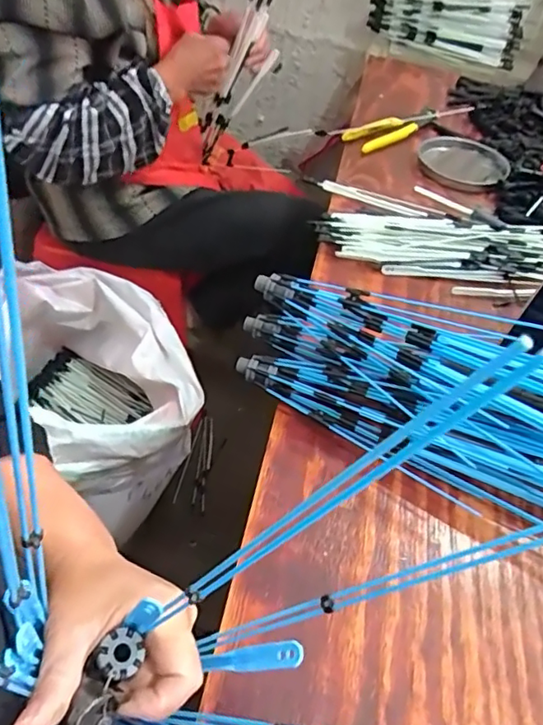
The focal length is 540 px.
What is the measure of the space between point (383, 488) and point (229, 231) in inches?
24.43

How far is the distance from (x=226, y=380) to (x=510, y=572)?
2.929ft

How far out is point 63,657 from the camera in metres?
0.253

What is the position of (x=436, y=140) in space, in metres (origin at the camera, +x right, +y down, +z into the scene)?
(0.256, -0.344, 0.844)

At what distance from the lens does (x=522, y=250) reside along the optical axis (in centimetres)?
62.3

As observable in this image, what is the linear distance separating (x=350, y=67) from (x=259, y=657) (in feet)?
4.340

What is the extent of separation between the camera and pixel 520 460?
16.87 inches

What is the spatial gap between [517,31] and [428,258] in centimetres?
79.9

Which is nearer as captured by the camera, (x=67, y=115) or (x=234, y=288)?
(x=67, y=115)

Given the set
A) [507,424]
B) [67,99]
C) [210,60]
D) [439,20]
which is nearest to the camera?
[507,424]

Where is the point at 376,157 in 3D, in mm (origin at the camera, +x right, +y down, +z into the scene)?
(159, -310, 825)

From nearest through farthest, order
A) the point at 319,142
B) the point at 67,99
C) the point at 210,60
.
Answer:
the point at 67,99 → the point at 210,60 → the point at 319,142

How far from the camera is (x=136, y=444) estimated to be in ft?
2.487

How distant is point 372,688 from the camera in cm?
34.7

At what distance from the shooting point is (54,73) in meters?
0.687

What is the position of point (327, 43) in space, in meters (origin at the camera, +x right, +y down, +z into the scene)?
(0.130, -0.745, 1.272)

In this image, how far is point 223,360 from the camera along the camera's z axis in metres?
1.235

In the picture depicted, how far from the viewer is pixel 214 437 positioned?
1.272m

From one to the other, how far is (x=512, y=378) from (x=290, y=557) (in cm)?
21.6

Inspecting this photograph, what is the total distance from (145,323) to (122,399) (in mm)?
223

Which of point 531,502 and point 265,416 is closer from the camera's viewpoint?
point 531,502

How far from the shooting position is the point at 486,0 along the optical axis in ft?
3.558
